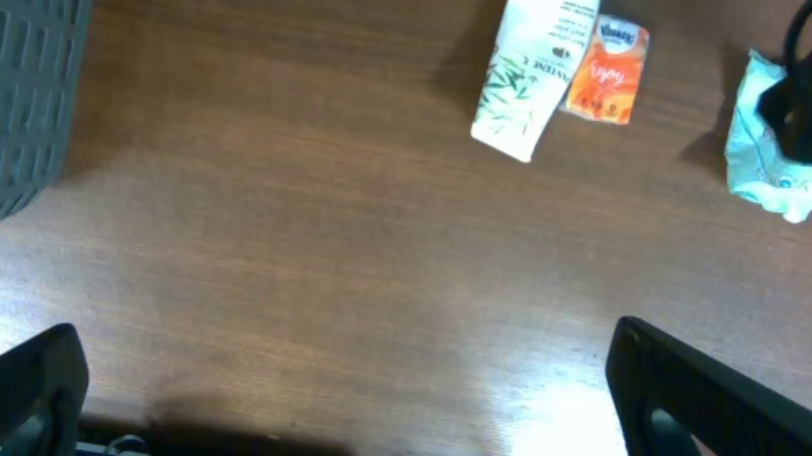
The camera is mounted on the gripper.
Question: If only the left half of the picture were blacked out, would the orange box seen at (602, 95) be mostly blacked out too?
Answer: no

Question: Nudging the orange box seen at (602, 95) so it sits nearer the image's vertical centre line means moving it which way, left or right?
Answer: left

